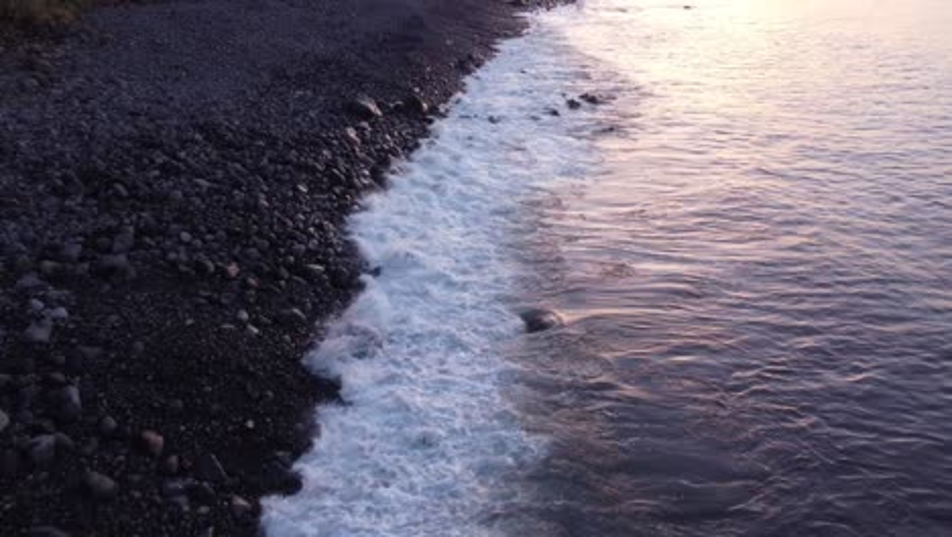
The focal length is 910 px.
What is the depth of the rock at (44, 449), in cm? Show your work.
Edges: (42, 434), (42, 464)
Actual span ≈ 20.9 cm
Span in pixels = 464 − 434 = 30 px
Depth = focal length × actual span ÷ span in pixels = 910 × 20.9 ÷ 30 = 634.0 cm
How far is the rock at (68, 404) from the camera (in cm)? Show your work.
Edges: (68, 384), (70, 420)
Actual span ≈ 27.0 cm
Span in pixels = √((70 − 68)² + (420 − 384)²) = 36 px
Depth = focal length × actual span ÷ span in pixels = 910 × 27.0 ÷ 36 = 682.5 cm
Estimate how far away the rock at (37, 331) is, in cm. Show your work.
Edges: (25, 330), (52, 330)
Actual span ≈ 22.4 cm
Span in pixels = 52 − 25 = 27 px
Depth = focal length × actual span ÷ span in pixels = 910 × 22.4 ÷ 27 = 755.0 cm
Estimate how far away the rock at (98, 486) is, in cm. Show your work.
Edges: (82, 478), (117, 492)
Actual span ≈ 26.0 cm
Span in pixels = √((117 − 82)² + (492 − 478)²) = 38 px
Depth = focal length × actual span ÷ span in pixels = 910 × 26.0 ÷ 38 = 622.6 cm
